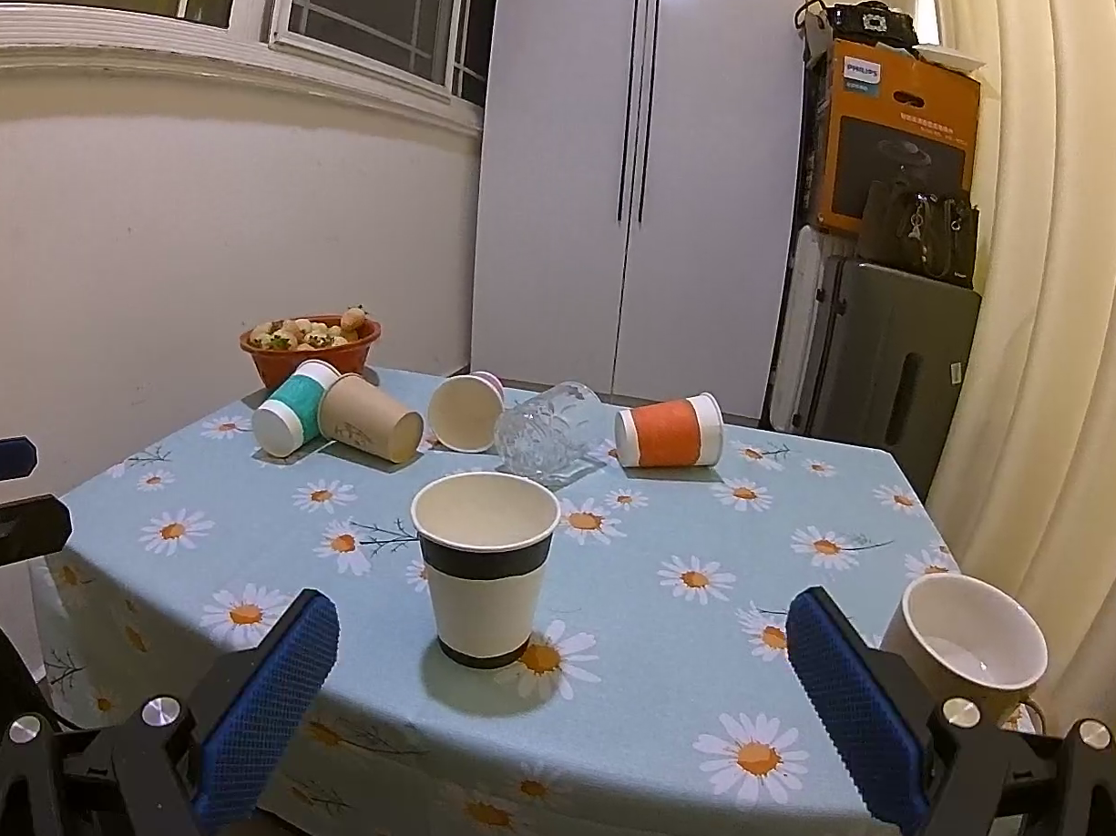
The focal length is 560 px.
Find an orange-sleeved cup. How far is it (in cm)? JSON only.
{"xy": [679, 431], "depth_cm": 50.8}
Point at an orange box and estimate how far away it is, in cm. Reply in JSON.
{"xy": [895, 114], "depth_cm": 105.5}
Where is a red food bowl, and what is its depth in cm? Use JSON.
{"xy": [273, 365], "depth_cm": 59.1}
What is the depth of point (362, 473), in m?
0.486
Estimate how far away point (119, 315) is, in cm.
63.6
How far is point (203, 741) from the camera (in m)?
0.061
